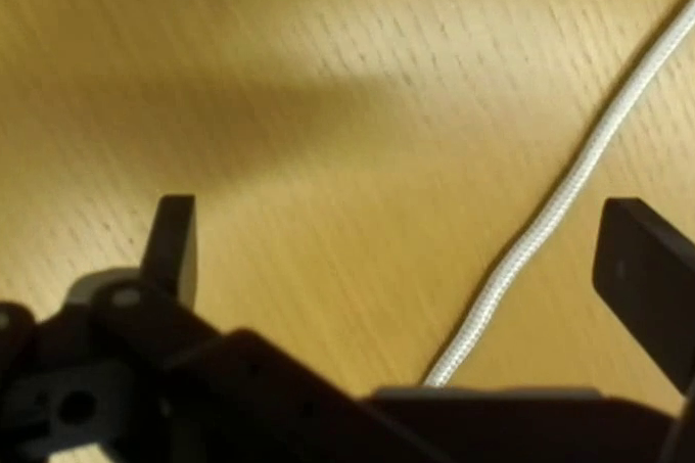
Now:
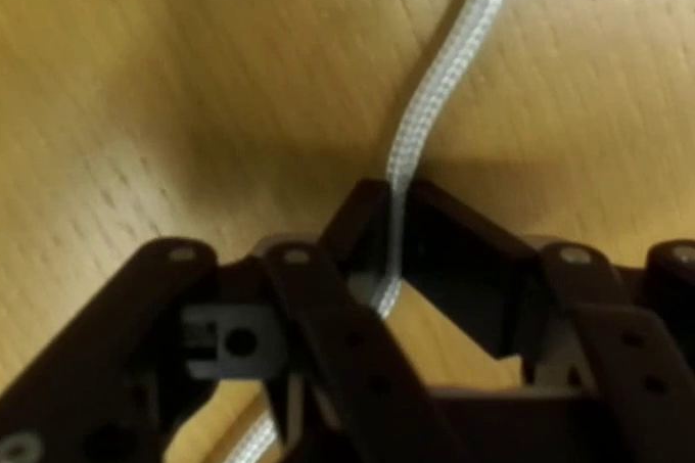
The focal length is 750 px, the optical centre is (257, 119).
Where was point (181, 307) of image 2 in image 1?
on the gripper
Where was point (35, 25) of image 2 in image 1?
hidden
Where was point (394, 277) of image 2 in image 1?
on the gripper
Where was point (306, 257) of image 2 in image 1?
on the gripper
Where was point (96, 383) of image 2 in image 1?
on the gripper
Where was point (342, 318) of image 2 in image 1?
on the gripper
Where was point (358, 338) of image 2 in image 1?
on the gripper
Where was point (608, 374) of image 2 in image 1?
on the gripper
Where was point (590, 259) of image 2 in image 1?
on the gripper
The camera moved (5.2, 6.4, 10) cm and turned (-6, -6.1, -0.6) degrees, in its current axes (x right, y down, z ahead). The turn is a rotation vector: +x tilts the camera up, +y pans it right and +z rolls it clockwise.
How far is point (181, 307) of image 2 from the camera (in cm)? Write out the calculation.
Same point in image 1: it moves with the camera, so can't triangulate
Depth: about 11.1 cm
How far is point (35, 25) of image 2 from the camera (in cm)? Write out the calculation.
Same point in image 1: hidden, so can't triangulate
Depth: about 15.5 cm
